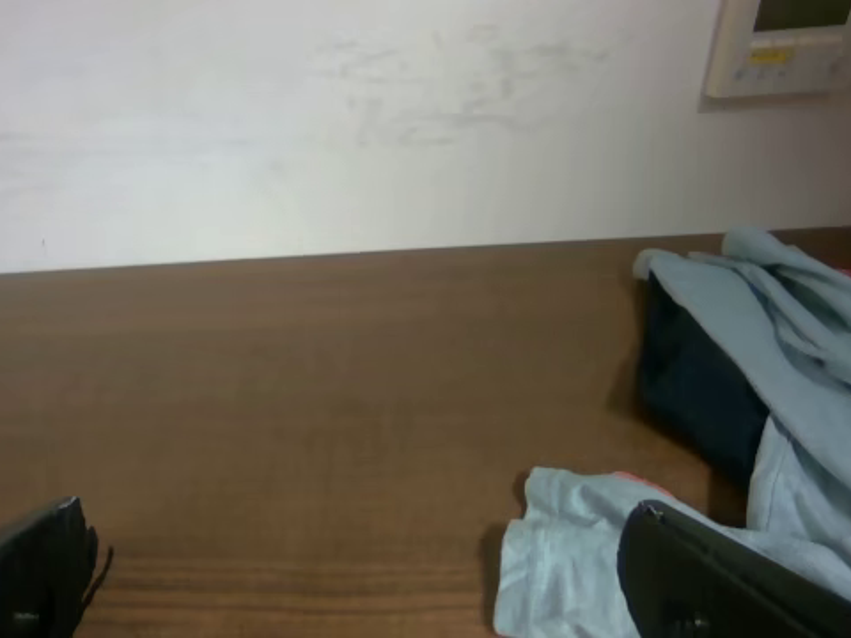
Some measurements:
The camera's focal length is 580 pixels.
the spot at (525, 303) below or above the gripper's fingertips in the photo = above
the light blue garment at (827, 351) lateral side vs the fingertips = right
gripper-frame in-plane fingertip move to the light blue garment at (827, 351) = right by 29.6 cm and down by 9.8 cm
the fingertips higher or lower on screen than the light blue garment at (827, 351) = lower
